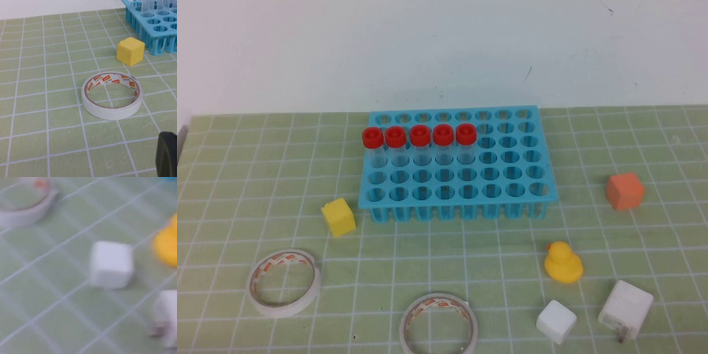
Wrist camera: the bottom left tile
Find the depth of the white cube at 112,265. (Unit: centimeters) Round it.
41cm.
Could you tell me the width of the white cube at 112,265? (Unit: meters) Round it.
0.04m.
